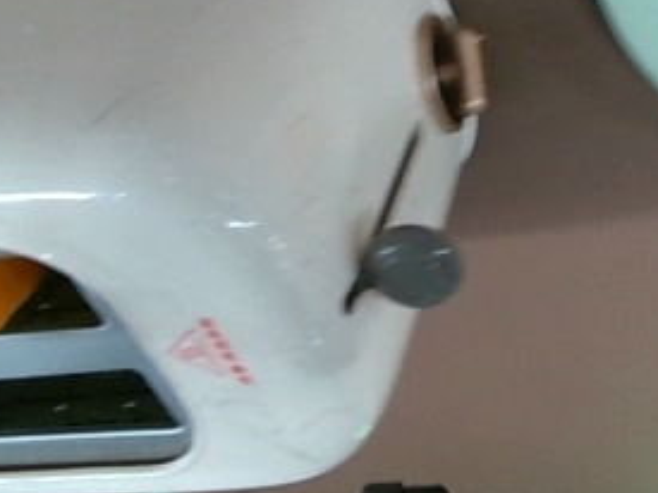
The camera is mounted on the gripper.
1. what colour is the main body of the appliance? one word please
white
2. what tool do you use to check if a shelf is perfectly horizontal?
a spirit level
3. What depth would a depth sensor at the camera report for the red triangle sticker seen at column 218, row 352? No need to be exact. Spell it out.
Twenty-three centimetres.
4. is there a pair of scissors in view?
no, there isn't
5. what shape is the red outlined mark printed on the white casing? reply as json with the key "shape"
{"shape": "triangle"}
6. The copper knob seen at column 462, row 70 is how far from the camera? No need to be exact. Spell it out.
Twenty-nine centimetres.
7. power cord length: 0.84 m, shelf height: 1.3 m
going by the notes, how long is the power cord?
0.84 m
